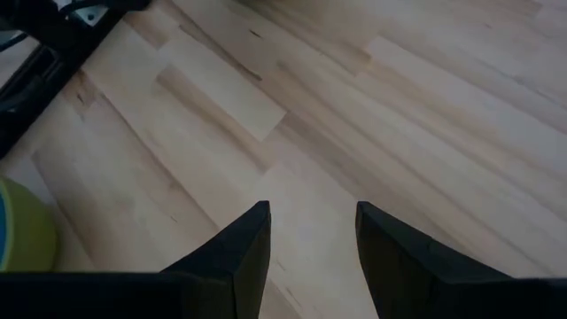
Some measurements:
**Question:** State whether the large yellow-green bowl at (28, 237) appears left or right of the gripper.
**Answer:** Left

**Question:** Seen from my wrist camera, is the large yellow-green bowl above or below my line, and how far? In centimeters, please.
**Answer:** Down by 12.0 cm

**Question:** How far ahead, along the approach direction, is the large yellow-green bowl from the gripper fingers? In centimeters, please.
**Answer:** 14.8 cm

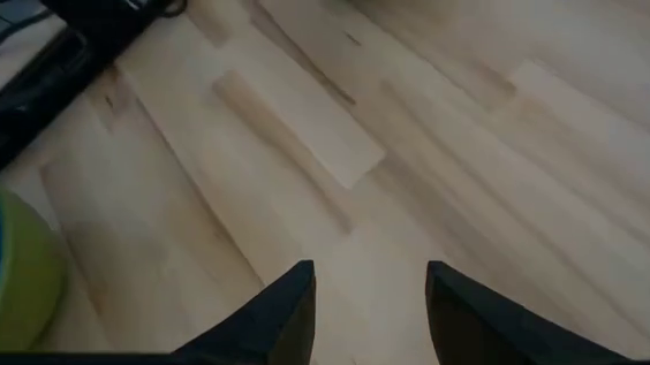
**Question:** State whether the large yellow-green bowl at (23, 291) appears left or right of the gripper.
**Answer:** Left

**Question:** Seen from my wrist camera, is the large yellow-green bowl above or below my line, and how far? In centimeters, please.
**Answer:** Down by 10.4 cm

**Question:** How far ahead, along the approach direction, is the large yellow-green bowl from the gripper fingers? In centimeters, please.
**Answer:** 14.9 cm

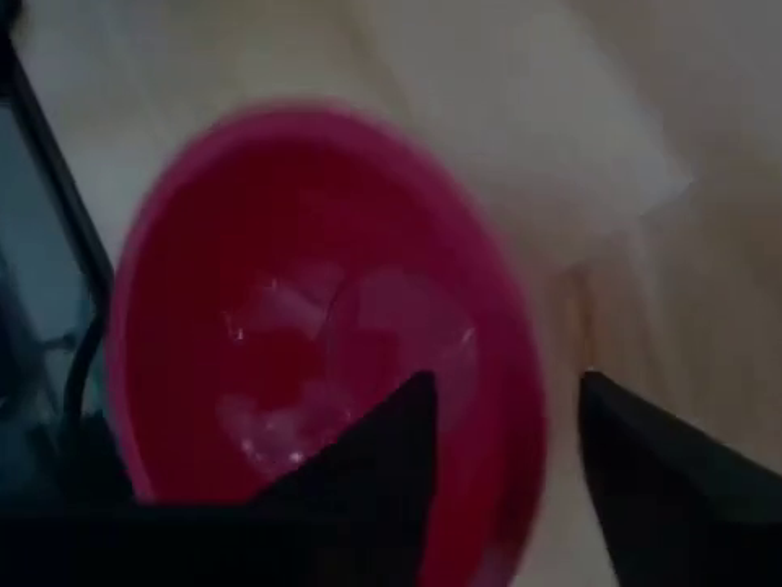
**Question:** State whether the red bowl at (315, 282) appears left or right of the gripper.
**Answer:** Left

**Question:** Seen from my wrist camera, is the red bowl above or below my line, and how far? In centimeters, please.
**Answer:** Up by 1.3 cm

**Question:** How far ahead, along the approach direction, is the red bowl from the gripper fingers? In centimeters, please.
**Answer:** 2.6 cm

